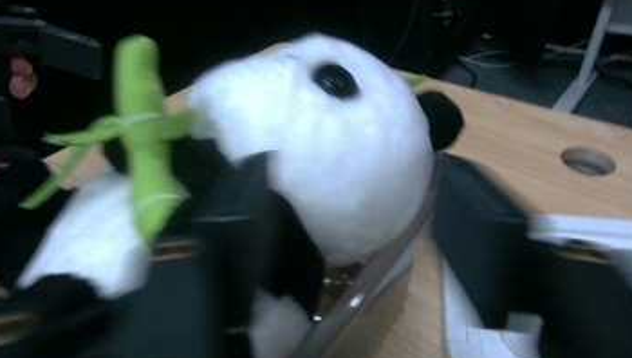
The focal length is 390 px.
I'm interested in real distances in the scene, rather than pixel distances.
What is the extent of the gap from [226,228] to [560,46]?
2.234 m

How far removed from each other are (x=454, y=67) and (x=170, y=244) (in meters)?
2.099

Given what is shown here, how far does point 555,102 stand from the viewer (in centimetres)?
162.8

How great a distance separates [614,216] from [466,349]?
201mm

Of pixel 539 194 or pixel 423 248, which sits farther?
pixel 539 194

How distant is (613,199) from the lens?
36.9 centimetres

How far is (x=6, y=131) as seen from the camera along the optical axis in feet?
0.605

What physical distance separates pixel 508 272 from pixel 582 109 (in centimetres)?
184.1

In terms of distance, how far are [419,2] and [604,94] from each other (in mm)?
884

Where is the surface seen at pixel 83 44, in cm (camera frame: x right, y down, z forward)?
(-14.6, -8.5, 24.1)

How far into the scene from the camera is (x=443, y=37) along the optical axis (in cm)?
179.6

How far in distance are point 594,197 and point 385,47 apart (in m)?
1.381

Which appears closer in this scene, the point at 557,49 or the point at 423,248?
the point at 423,248

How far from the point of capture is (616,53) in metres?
1.812

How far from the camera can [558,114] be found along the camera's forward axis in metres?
0.481

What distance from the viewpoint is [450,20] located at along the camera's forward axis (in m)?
1.801

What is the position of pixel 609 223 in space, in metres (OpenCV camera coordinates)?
(0.257, 0.039, 0.344)

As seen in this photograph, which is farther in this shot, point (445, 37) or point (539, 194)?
point (445, 37)

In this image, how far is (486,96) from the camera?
0.530 metres

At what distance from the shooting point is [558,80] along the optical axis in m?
1.755

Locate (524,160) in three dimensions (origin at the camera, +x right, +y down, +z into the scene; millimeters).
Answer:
(225, -21, 424)

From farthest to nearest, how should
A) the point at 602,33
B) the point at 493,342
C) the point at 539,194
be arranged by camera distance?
1. the point at 602,33
2. the point at 539,194
3. the point at 493,342

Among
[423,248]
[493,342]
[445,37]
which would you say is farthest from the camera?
[445,37]
